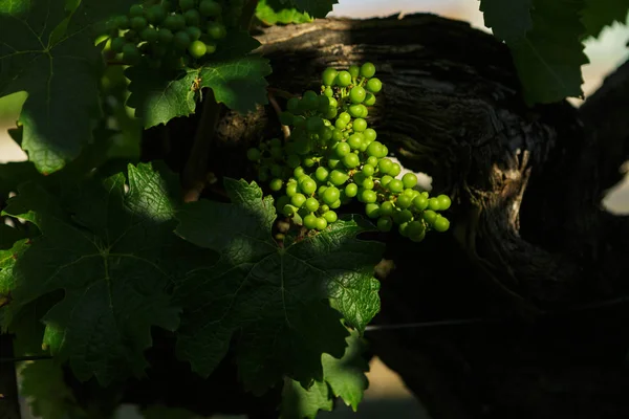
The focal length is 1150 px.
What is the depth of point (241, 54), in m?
0.665
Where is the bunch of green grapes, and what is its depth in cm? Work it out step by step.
Location: (342, 161)
Opposite edges: (285, 111), (424, 233)
Size in the image = √((424 − 285)² + (233 − 111)²) = 185 px
True size ≈ 10.9 cm
Depth = focal length × true size / size in the image = 1150 × 10.9 / 185 = 67.8 cm
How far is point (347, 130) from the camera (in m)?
0.684
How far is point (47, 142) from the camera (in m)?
0.629
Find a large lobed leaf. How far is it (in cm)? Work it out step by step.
Location: (272, 290)
Opposite edges: (188, 276), (374, 313)
Size in the image = √((374 − 188)² + (313 − 276)²) = 190 px
True size ≈ 11.1 cm
Depth = focal length × true size / size in the image = 1150 × 11.1 / 190 = 67.2 cm
